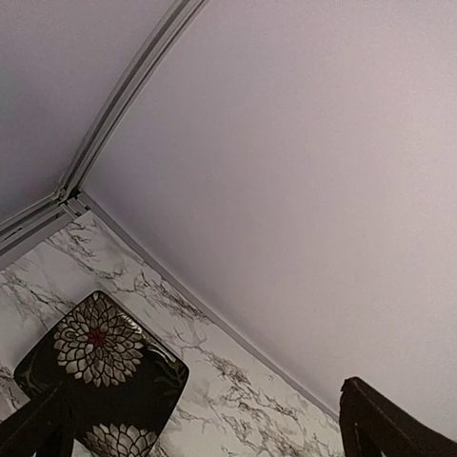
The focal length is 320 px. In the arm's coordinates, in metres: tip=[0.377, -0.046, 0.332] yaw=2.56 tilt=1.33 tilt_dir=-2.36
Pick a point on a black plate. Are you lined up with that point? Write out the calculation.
Black plate: at (98, 376)
Spot straight below the gripper: (24, 453)
Offset right in the image ≈ 0.071 m
Offset up in the image ≈ 0.125 m
Image right, in the arm's axes = (cos(yaw), sin(yaw)) = (cos(2.56), sin(2.56)) = (-0.836, 0.549)
Image up, in the arm's axes = (-sin(yaw), cos(yaw)) = (-0.549, -0.836)
Move = offset right × image right + offset up × image up = 0.071 × (-0.836, 0.549) + 0.125 × (-0.549, -0.836) = (-0.128, -0.066) m
Goal = tip + move = (0.377, -0.046) + (-0.128, -0.066) = (0.249, -0.112) m
Distance to move = √((-0.128)² + (-0.066)²) = 0.144 m
Lined up (within 0.02 m)? 0.144 ≥ 0.02, so no
